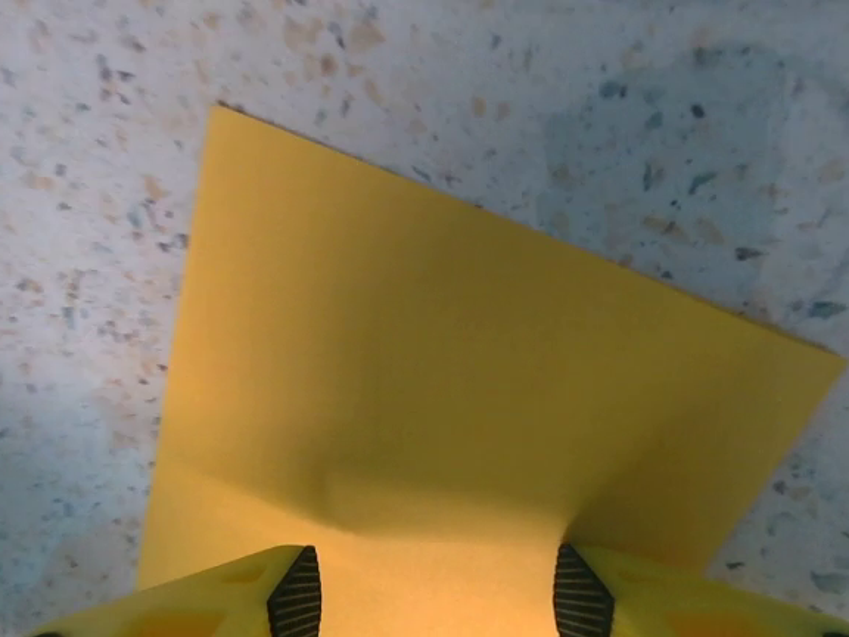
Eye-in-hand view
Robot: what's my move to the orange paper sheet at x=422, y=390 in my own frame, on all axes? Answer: left by 3 mm / up by 28 mm / forward by 12 mm
